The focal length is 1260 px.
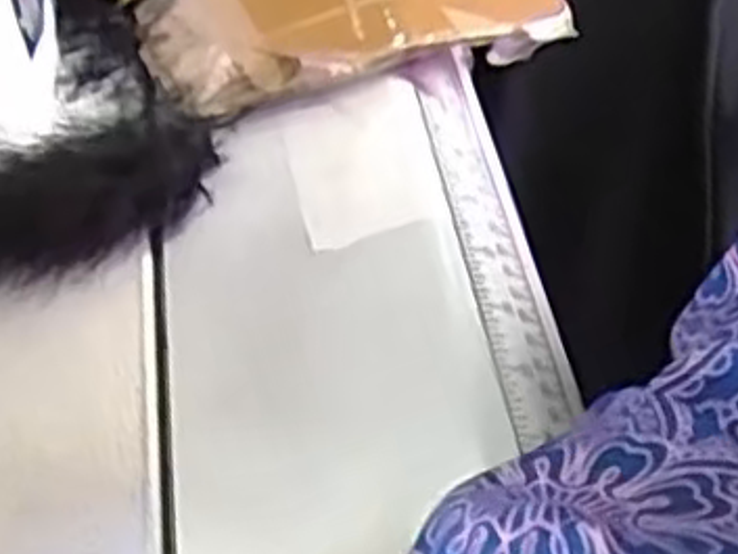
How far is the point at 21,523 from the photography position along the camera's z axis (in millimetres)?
328

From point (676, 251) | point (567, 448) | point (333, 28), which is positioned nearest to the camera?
point (567, 448)

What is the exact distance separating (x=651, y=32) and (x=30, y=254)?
0.41m

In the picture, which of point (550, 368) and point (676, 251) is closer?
point (550, 368)

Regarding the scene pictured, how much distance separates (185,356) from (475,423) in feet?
0.28

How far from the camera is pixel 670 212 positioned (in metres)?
0.67

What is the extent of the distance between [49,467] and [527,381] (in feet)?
0.45

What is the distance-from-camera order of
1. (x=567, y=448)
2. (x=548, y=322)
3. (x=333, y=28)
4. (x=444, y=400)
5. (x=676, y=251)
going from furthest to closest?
1. (x=676, y=251)
2. (x=333, y=28)
3. (x=548, y=322)
4. (x=444, y=400)
5. (x=567, y=448)

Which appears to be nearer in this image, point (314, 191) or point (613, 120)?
point (314, 191)

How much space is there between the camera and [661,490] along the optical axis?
26.1cm

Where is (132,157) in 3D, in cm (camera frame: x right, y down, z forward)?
(-7.7, -3.9, 40.8)

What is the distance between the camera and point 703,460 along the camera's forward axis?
0.873 ft

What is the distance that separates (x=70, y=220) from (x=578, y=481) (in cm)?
19.1

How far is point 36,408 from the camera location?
1.172ft

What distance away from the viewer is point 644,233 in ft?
2.20

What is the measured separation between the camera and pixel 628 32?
685 millimetres

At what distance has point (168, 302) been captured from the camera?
0.38m

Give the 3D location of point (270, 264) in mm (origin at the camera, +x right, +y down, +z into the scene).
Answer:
(-31, -4, 393)

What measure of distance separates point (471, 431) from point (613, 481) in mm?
80

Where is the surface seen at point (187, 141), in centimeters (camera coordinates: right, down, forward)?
(-6.1, -4.5, 42.0)

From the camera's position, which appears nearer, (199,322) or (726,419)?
(726,419)

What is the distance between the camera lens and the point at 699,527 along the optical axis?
24.9 cm

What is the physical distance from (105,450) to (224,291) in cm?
6.7
